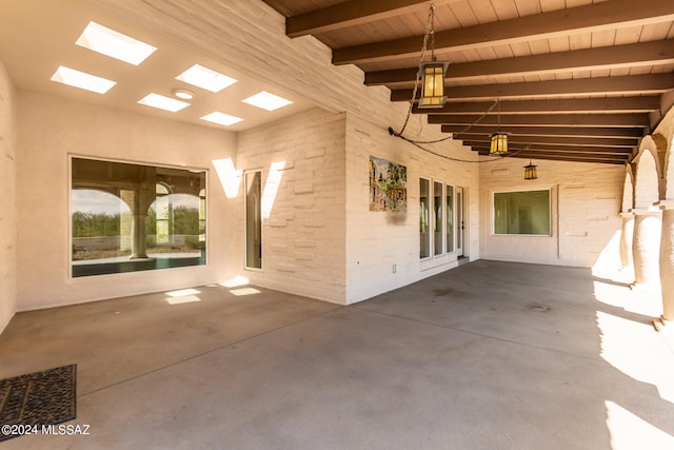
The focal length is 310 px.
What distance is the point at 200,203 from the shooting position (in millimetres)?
6395

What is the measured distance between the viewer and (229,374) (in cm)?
262

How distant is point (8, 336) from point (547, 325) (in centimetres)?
633

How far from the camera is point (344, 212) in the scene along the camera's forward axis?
15.5 ft

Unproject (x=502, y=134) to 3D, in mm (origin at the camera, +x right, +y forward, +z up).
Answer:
(2558, 4762, 1397)

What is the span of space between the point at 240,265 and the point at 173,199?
74.0 inches

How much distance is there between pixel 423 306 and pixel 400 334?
1310mm

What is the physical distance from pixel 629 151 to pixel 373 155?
246 inches

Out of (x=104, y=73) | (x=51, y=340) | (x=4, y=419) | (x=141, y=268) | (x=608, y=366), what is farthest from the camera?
(x=141, y=268)

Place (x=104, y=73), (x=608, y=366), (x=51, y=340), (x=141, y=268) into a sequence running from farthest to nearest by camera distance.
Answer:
(x=141, y=268) > (x=104, y=73) > (x=51, y=340) > (x=608, y=366)

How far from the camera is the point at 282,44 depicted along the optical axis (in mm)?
3684

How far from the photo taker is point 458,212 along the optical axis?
9.12 meters

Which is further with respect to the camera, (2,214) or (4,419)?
(2,214)

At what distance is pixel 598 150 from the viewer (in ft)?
23.6

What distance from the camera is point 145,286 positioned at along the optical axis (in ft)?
18.3

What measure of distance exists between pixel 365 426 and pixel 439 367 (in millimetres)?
1089

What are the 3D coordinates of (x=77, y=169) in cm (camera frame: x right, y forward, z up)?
(-419, 498, 90)

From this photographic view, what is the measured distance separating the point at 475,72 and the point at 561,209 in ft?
21.2

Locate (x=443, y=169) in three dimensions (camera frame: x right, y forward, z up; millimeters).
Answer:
(2694, 7781, 1407)

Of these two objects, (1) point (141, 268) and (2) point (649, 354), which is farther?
(1) point (141, 268)

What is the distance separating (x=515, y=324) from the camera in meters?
3.92

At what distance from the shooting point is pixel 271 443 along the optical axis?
5.91 ft

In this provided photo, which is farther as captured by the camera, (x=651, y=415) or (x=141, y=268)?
(x=141, y=268)
